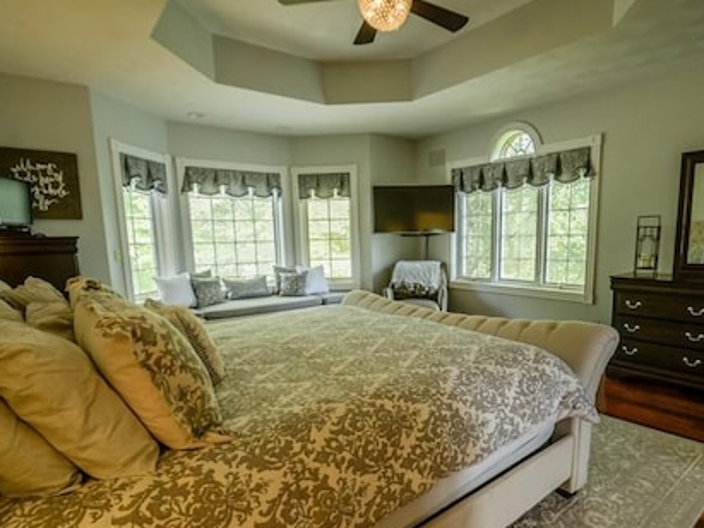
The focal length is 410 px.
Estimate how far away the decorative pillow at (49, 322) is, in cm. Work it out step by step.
Opposite edges: (24, 312), (73, 330)
True size: about 17.2 cm
Size in pixels = sqrt((73 - 24)^2 + (330 - 312)^2) = 52 px
Distance = focal length * true size / size in pixels = 410 * 17.2 / 52 = 135.6 cm
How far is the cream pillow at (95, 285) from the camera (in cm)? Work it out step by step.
Opposite edges: (68, 301), (123, 295)
True size: about 20.9 cm
Size in pixels = sqrt((123 - 68)^2 + (301 - 295)^2) = 55 px
Distance = focal length * true size / size in pixels = 410 * 20.9 / 55 = 155.8 cm
